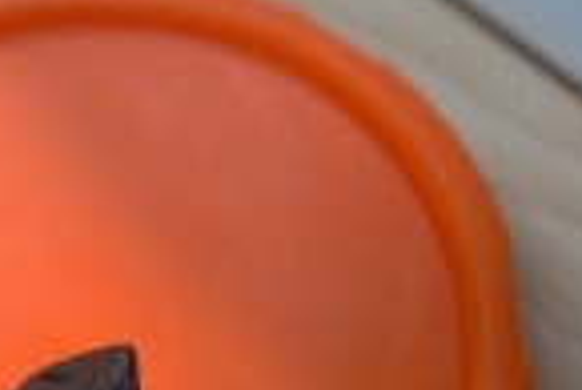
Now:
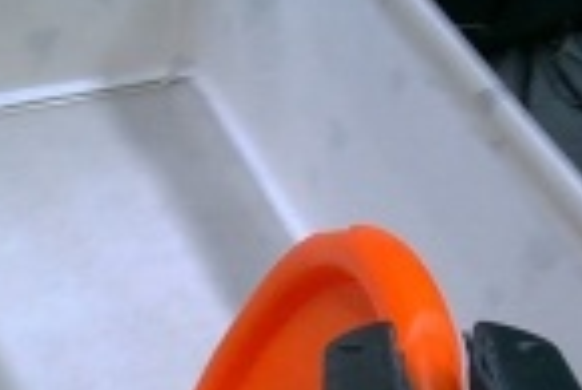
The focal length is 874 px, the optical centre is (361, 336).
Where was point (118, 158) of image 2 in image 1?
out of view
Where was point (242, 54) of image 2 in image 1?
out of view
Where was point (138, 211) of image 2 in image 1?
out of view
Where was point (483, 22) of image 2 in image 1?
out of view
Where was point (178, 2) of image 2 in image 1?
out of view
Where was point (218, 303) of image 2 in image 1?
out of view
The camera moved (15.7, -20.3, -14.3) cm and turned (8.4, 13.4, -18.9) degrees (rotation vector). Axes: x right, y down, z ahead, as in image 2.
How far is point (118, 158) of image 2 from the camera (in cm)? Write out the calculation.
Same point in image 1: out of view, so can't triangulate
Estimated depth ≈ 51.2 cm
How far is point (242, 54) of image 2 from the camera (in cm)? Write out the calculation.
Same point in image 1: out of view, so can't triangulate
Estimated depth ≈ 51.8 cm
